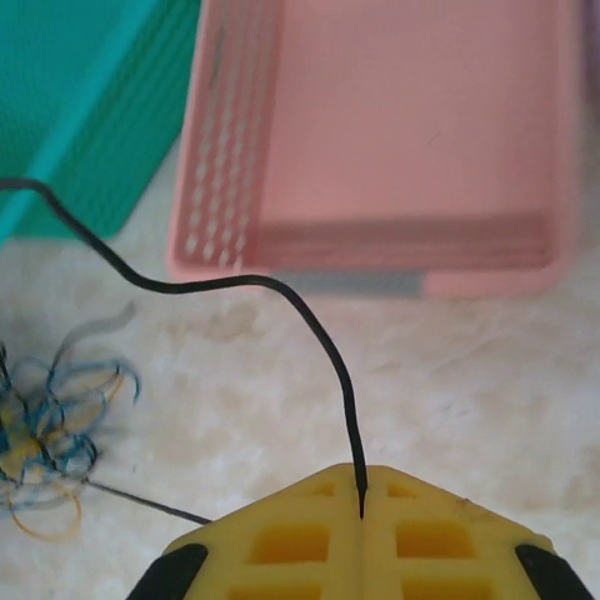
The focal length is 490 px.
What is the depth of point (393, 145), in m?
0.333
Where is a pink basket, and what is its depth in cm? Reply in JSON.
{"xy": [365, 136], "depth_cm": 34.0}
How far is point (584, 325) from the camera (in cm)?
27.9
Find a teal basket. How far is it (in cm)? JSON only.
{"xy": [88, 134], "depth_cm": 29.7}
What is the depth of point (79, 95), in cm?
28.5
